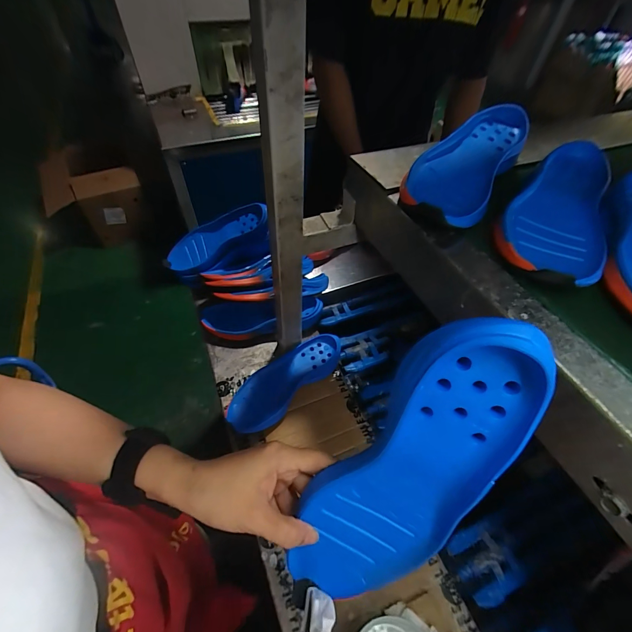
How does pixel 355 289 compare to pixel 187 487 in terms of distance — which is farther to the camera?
pixel 355 289

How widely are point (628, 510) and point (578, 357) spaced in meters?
0.111

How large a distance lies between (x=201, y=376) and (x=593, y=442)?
147.2 centimetres

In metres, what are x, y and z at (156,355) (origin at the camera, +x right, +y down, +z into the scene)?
(-0.781, 0.191, 1.592)

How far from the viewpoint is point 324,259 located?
0.862 metres

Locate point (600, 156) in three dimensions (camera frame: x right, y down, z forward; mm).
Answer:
(336, -188, 385)

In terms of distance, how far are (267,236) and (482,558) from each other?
71.0 cm

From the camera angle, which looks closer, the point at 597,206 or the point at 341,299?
the point at 597,206

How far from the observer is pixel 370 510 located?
9.80 inches

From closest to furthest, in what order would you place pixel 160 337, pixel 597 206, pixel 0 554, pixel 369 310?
pixel 0 554 < pixel 597 206 < pixel 369 310 < pixel 160 337

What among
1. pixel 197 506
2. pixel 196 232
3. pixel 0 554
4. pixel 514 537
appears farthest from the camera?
pixel 196 232

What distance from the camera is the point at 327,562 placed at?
0.267m

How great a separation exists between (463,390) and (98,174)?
2350mm

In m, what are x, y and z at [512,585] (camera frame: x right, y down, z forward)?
(0.290, 0.399, 0.483)

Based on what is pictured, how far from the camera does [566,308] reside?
281mm

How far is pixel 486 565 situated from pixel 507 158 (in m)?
0.578

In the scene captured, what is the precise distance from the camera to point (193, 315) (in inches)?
64.94

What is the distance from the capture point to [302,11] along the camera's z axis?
0.877 feet

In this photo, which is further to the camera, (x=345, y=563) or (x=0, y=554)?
(x=345, y=563)

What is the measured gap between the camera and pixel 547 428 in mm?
278

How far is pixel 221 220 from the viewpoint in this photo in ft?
2.539

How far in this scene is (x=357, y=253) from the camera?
35.29 inches

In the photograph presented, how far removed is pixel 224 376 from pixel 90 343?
4.495 feet
